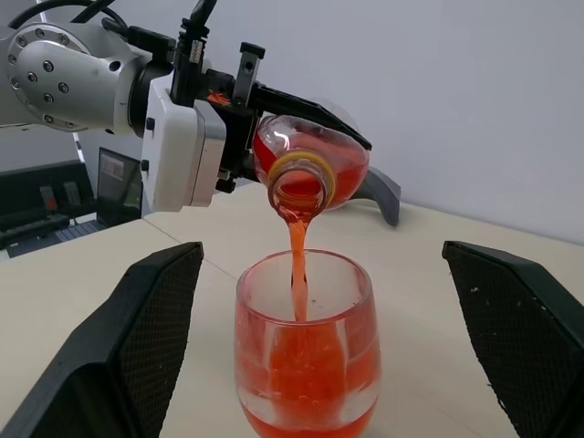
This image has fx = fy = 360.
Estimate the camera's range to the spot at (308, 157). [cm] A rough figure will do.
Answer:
The depth is 16 centimetres.
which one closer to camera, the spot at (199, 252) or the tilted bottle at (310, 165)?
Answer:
That's the spot at (199, 252).
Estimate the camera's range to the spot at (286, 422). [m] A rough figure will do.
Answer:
Its depth is about 0.17 metres.
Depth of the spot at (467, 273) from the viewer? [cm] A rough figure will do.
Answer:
It's roughly 9 centimetres from the lens.
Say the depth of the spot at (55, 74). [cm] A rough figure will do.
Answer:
20 centimetres.
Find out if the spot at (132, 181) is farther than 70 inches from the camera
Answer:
no
